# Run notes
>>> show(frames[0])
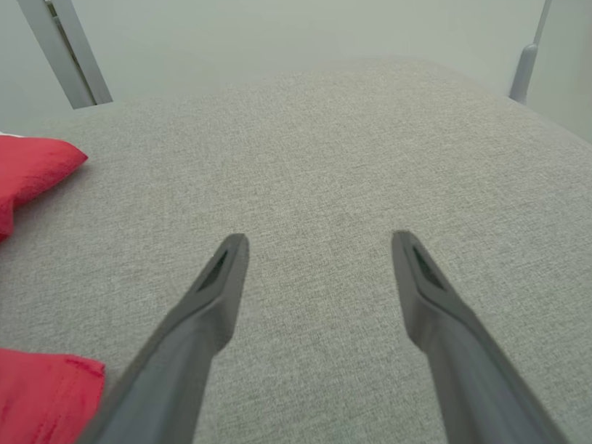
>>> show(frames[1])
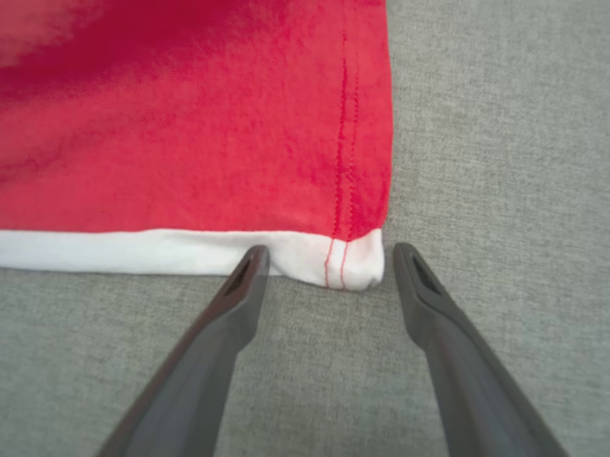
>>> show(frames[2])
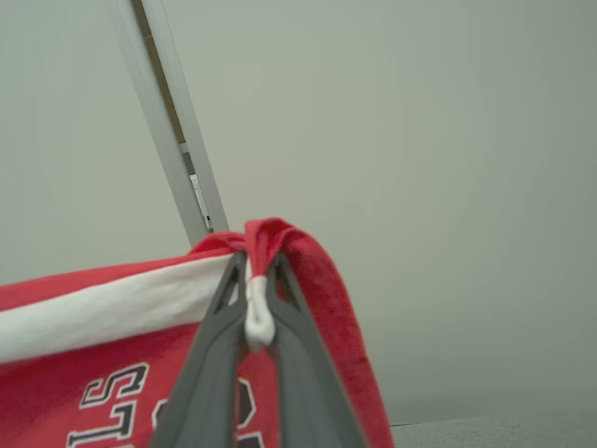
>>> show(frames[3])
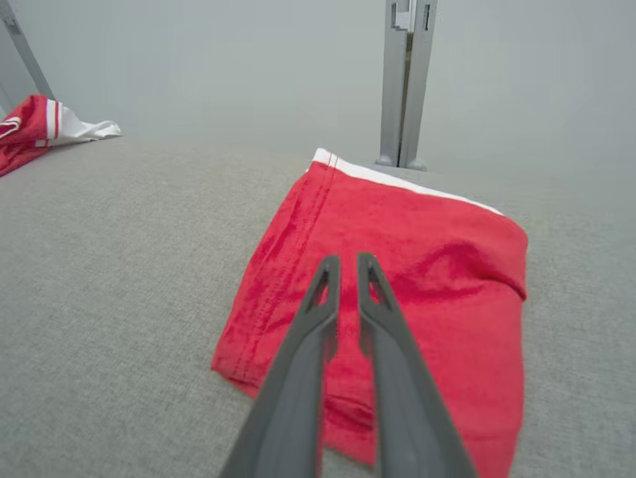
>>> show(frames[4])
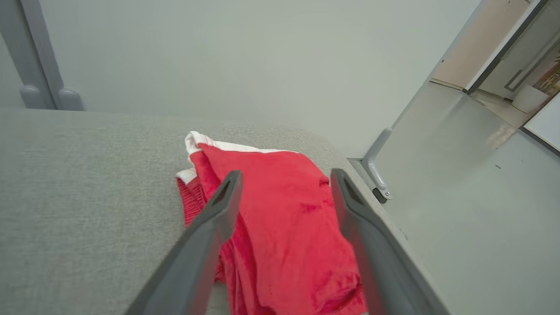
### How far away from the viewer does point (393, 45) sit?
0.607 meters

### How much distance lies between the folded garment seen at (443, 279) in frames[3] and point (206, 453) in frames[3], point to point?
0.149 meters

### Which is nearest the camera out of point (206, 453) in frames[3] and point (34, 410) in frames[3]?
point (206, 453) in frames[3]

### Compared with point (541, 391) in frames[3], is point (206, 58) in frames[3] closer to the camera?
nope

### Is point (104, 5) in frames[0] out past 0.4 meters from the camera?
yep

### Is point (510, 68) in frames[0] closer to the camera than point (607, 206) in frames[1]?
nope

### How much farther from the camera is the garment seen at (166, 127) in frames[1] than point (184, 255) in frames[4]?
0.050 meters

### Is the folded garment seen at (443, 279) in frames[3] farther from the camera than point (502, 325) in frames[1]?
yep

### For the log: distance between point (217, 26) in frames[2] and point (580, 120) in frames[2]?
0.559 meters

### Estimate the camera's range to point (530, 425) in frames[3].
0.151 meters

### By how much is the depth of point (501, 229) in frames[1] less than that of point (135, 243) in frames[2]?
0.528 meters

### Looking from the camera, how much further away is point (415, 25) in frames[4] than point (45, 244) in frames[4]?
0.435 meters

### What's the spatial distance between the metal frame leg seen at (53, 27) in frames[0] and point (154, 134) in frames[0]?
0.472 meters

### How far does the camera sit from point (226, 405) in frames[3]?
0.172 meters

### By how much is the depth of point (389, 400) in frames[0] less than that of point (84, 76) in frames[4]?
0.299 meters

